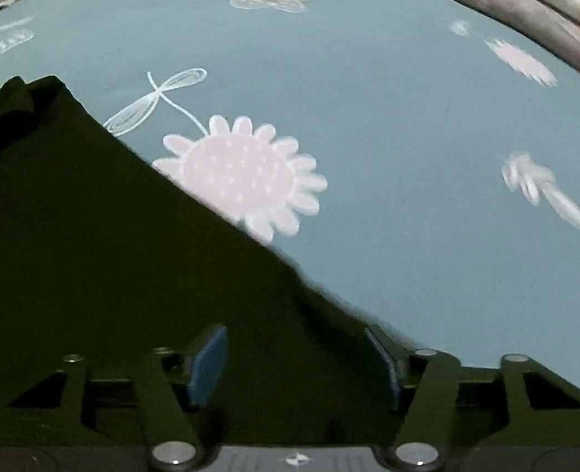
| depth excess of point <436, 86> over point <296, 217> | 18 cm. |
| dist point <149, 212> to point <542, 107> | 55 cm. |
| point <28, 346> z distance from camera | 21 cm. |
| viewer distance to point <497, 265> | 30 cm. |
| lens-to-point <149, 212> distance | 28 cm. |
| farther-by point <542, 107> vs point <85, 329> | 29 cm. |
